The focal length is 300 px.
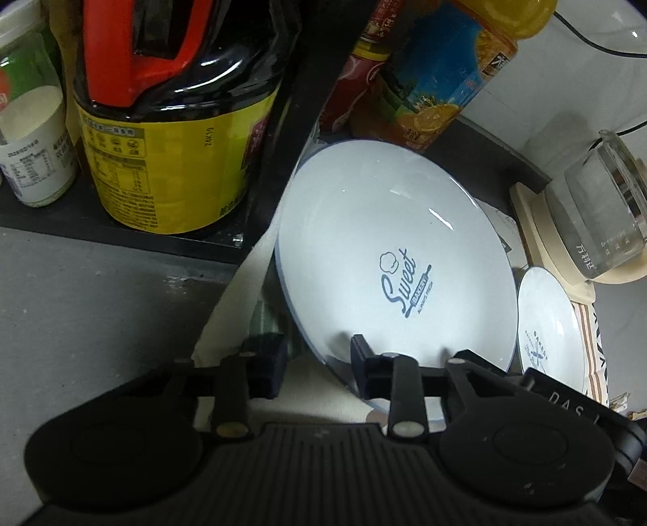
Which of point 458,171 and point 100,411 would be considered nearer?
point 100,411

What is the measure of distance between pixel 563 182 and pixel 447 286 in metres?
0.25

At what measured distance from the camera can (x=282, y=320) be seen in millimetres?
171

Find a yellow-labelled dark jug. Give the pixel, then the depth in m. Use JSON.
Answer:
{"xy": [174, 134], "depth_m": 0.089}

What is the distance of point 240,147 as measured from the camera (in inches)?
4.53

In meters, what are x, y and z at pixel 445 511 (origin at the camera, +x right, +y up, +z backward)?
(0.021, -0.041, -0.035)

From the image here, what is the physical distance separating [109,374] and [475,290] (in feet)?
0.87

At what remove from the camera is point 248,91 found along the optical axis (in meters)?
0.09

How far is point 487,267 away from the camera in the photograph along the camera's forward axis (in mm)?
226

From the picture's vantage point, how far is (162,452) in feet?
0.15

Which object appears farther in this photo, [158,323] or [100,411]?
[158,323]

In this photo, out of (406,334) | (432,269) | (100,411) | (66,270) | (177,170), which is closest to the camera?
(100,411)

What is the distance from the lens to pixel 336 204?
196mm

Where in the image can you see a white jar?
(32, 134)

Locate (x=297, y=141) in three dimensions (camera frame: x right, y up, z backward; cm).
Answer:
(-0.8, 4.3, -9.5)

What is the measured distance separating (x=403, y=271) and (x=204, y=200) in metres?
0.15

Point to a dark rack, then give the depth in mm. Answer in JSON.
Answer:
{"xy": [162, 243], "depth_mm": 150}

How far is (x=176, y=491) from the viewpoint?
38 millimetres

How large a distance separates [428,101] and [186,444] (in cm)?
25.3

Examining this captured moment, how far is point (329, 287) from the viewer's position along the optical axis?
181mm
